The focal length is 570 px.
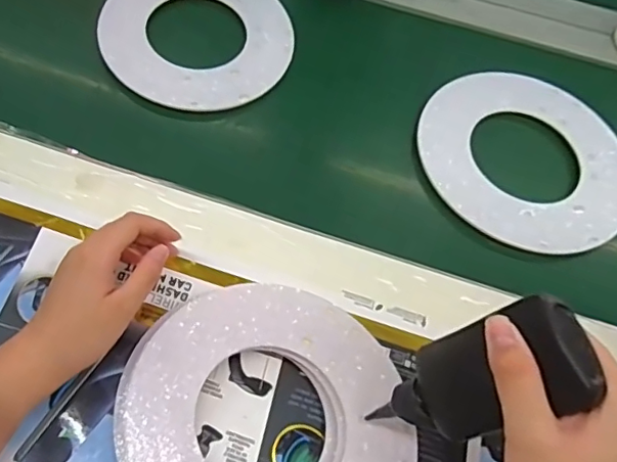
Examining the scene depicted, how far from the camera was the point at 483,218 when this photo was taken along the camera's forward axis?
0.55 m

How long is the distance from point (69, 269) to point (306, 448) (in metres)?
0.21

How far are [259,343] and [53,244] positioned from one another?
0.18m

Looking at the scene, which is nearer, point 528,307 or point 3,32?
point 528,307

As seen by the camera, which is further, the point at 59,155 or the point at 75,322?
the point at 59,155

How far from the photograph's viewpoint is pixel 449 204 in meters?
0.55

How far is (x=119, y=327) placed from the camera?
0.38m

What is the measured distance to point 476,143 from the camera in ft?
1.92

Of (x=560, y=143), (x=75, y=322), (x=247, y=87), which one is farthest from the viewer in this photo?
(x=560, y=143)

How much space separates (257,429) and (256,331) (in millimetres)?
71

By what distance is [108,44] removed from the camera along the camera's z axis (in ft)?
1.74

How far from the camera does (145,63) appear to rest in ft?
1.75

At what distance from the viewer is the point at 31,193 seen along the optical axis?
1.472 feet

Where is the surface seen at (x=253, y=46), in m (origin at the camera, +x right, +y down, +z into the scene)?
(-0.059, -0.185, 0.571)

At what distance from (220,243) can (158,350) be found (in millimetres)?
116

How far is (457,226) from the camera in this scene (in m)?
0.56

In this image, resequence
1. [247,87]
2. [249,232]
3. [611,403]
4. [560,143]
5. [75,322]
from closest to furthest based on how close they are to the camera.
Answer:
[611,403], [75,322], [249,232], [247,87], [560,143]

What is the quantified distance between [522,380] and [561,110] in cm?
38.6

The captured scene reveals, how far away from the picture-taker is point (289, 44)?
583 millimetres

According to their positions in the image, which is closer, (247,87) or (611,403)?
(611,403)

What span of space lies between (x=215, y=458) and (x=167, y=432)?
4.5 cm

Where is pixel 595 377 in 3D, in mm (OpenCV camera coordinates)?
(130, 69, 311)

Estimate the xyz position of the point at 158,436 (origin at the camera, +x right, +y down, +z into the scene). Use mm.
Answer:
(-102, 138, 373)
